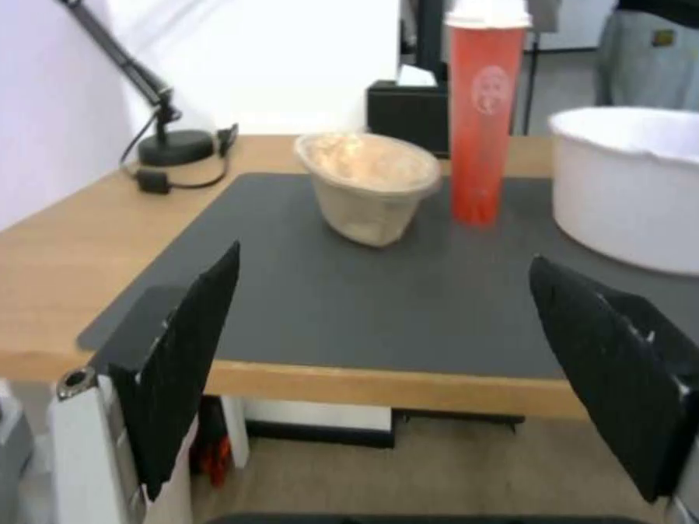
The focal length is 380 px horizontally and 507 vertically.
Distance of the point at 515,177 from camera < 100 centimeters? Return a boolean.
true
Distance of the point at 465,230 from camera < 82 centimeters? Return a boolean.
true
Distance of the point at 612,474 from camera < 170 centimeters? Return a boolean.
true
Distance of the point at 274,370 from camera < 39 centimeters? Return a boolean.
true
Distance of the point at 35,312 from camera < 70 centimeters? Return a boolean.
true
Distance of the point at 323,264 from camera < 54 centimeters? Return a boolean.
true
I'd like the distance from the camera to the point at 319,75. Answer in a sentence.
The point at 319,75 lies at roughly 86.6 centimeters from the camera.
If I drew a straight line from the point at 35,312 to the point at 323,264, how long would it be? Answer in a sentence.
The estimated distance from the point at 323,264 to the point at 35,312 is 27.9 centimeters.
